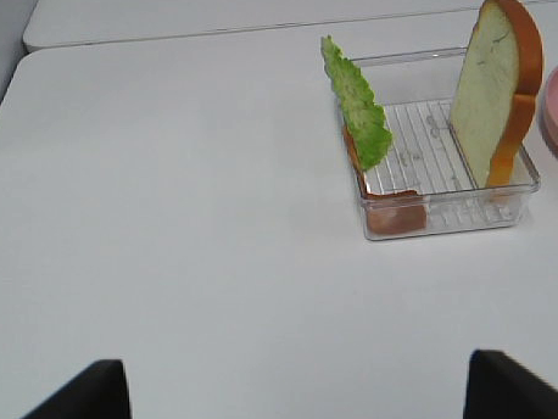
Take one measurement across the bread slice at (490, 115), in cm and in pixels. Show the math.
Physical size ~ 13.8 cm
Opposite edges: (474, 180), (520, 3)
Size in pixels = sqrt((520 - 474)**2 + (180 - 3)**2) = 183 px
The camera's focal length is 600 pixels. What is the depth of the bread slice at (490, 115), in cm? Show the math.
Depth = focal length * physical size / size in pixels = 600 * 13.8 / 183 = 45.2 cm
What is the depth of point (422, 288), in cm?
44.1
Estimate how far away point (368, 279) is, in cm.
44.9
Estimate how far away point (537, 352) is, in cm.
40.1
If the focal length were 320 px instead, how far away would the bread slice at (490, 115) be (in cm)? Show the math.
Depth = focal length * physical size / size in pixels = 320 * 13.8 / 183 = 24.1 cm
